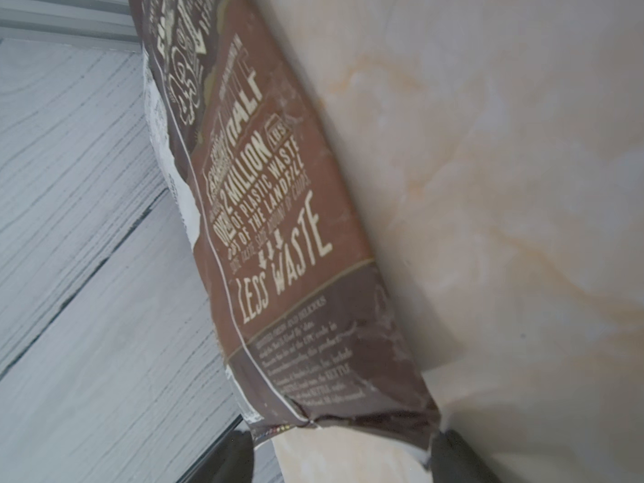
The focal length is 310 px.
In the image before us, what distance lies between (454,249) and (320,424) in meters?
0.092

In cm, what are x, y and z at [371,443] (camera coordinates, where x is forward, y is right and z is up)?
(12.1, 2.1, -7.9)

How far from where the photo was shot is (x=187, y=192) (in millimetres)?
184

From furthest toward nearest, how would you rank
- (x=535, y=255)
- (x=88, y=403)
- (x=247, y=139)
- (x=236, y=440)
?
(x=88, y=403)
(x=247, y=139)
(x=236, y=440)
(x=535, y=255)

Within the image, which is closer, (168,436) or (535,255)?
(535,255)

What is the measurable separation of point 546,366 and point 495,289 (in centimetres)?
1.7

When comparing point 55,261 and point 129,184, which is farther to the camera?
point 129,184

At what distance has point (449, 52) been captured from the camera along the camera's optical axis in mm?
65

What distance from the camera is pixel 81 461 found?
0.230 m

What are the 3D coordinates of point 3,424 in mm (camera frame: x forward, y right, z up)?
(216, -225, -121)

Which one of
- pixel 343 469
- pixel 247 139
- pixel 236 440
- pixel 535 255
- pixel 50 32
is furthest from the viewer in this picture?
pixel 50 32

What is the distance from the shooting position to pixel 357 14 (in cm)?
8.2

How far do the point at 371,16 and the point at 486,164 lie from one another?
0.150ft

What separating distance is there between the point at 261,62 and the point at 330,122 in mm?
32

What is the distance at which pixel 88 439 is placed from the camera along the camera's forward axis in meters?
0.235

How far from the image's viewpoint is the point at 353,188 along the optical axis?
0.098 metres

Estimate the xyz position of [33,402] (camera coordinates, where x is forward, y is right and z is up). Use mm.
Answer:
(225, -213, -112)

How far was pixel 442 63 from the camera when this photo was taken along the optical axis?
0.067 metres

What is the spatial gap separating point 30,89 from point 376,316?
0.331 m

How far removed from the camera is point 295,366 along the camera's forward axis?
0.375 ft

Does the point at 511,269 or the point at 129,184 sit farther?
the point at 129,184

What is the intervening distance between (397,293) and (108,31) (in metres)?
0.339

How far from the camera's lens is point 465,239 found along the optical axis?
0.070 metres
